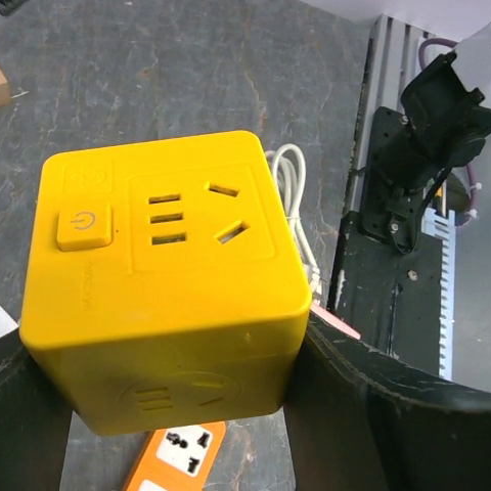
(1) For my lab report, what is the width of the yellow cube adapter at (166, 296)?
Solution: approx. 5.8 cm
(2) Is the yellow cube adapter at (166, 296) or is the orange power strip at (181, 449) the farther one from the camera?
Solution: the orange power strip
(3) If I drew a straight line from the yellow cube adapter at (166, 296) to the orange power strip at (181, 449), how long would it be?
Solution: approx. 27.3 cm
